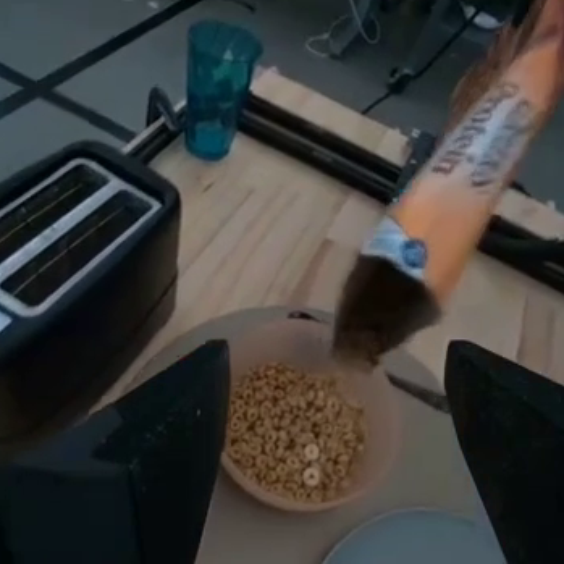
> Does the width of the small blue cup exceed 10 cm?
nope
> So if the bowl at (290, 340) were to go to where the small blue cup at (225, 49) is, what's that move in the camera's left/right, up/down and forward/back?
left 7.8 cm, up 33.1 cm and forward 10.5 cm
